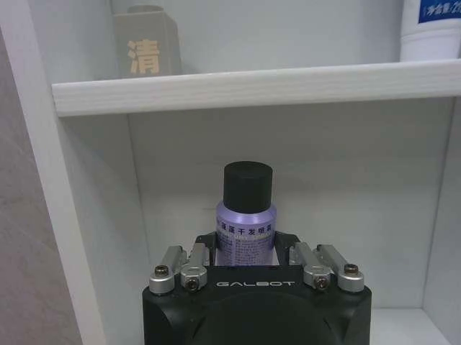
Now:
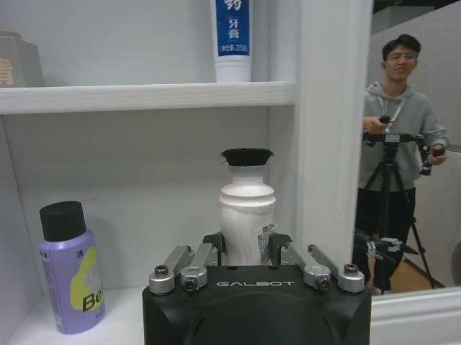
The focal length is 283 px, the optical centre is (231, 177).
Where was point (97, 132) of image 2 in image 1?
[227, 129]
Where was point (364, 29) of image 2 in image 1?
out of view
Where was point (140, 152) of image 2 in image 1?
[276, 154]
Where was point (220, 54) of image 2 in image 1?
[422, 19]
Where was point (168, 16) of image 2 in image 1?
out of view
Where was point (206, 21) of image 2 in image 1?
out of view
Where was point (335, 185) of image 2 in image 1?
out of view
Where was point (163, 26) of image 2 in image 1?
out of view
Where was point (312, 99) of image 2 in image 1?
out of view
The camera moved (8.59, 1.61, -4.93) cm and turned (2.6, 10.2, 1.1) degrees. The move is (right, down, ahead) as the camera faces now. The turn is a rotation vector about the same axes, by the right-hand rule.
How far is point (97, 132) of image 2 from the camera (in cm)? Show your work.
Same point in image 1: (227, 129)
Lens distortion: small
With the camera's turn undone = (227, 129) rotated by (-2.6, -10.2, -1.1) degrees = (175, 142)
Disparity in x = 175 − 97 = 78 px
Pixels from centre = 175 − 231 = -56 px
Depth = (focal length × move right − pixels from centre × move ahead) / disparity = (283 × 8.59 − (-56) × (-4.93)) / 78 = (2430.97 − 276.08) / 78 = 2154.89 / 78 = 27.6 cm
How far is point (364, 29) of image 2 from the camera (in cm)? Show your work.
Same point in image 1: out of view, so can't triangulate
Estimated depth ≈ 18.5 cm
